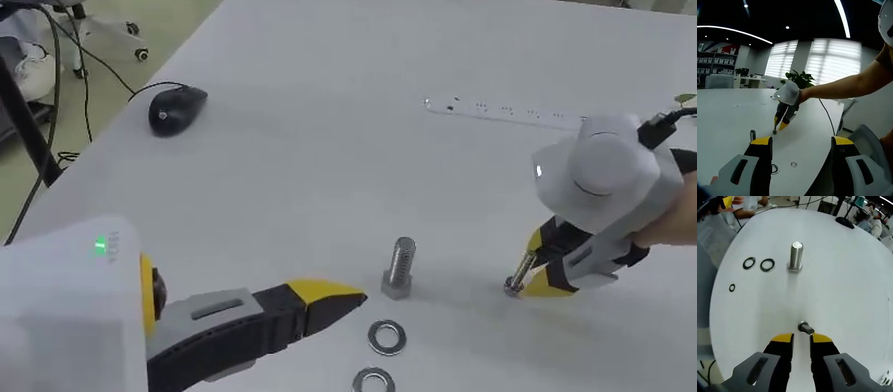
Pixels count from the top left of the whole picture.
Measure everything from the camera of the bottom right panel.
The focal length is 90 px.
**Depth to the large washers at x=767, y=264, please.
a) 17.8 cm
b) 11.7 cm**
a

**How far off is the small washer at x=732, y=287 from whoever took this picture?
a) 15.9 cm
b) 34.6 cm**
a

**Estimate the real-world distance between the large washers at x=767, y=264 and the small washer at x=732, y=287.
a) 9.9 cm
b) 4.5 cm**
a

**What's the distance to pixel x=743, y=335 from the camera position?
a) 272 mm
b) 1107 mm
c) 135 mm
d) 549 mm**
c

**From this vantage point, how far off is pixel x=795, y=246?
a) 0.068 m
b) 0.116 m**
b

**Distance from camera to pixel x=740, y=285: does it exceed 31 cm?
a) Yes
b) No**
b

